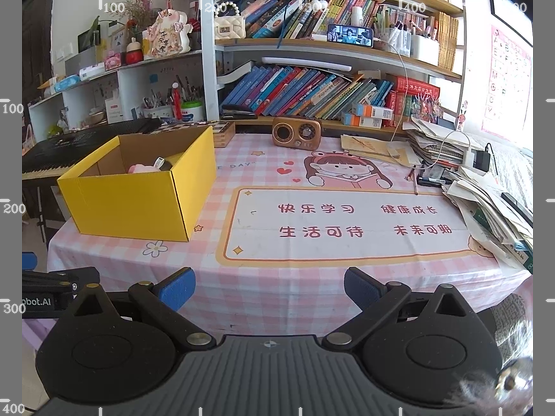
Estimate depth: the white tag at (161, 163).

approximately 0.365 metres

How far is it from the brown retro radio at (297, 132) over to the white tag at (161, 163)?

approximately 0.396 metres

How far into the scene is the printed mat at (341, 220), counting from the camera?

approximately 0.393 metres

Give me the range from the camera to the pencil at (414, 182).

approximately 0.509 metres

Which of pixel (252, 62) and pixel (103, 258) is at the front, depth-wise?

pixel (103, 258)

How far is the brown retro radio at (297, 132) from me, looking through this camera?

approximately 0.632 metres

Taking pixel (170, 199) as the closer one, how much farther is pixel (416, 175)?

approximately 0.249 metres

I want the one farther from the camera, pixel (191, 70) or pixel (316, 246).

pixel (191, 70)

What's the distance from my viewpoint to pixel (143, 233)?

approximately 0.341 metres

